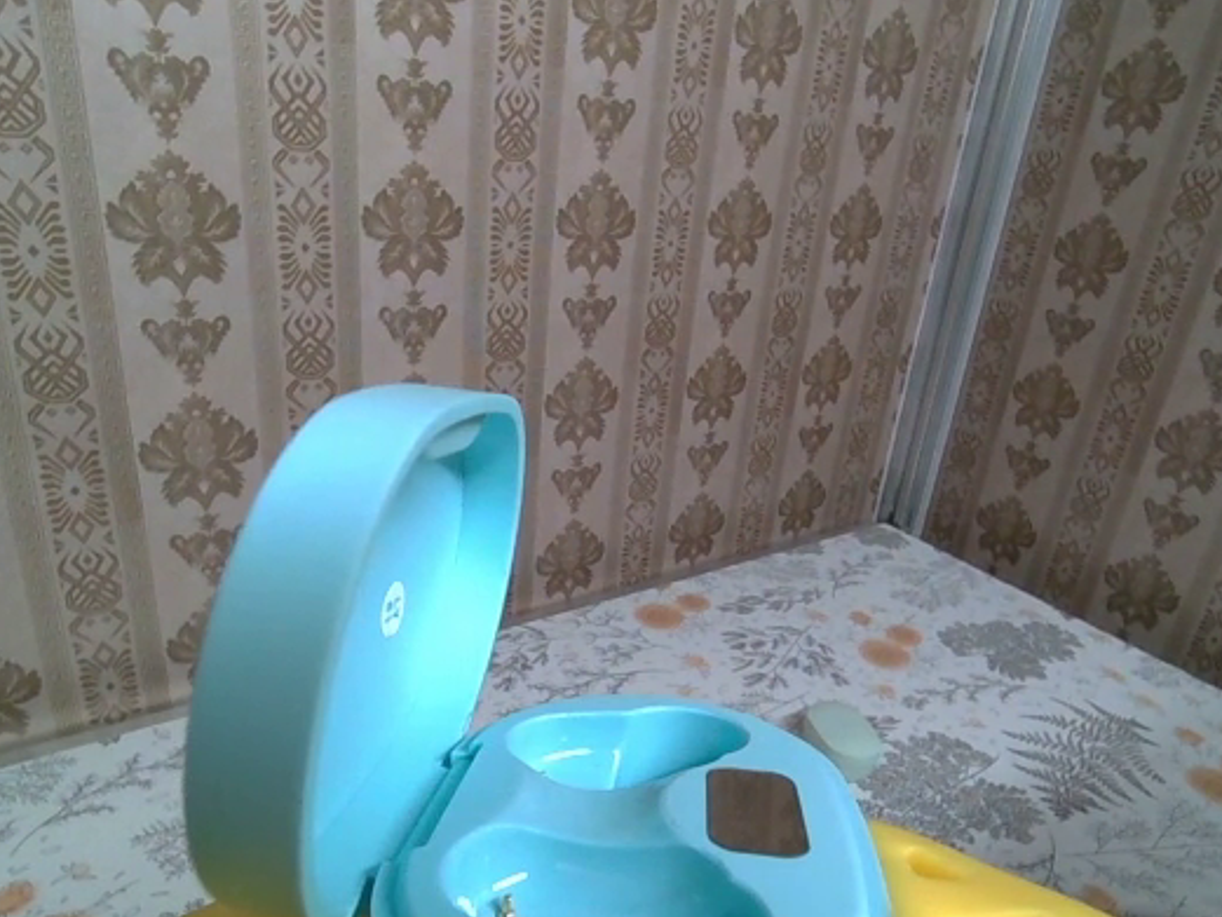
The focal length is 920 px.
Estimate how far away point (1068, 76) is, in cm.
79.5
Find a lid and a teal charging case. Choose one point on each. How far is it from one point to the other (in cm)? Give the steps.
Lid: pixel (289, 718), depth ≈ 5.8 cm
Teal charging case: pixel (622, 894), depth ≈ 7.4 cm
Difference in the image plane ≈ 2.7 cm
Depth difference = 7.4 − 5.8 = 1.6 cm
Total distance = √(difference in the image plane² + depth difference²) = √(2.7² + 1.6²) = 3.1 cm
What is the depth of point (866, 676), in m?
0.698
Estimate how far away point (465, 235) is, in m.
0.604
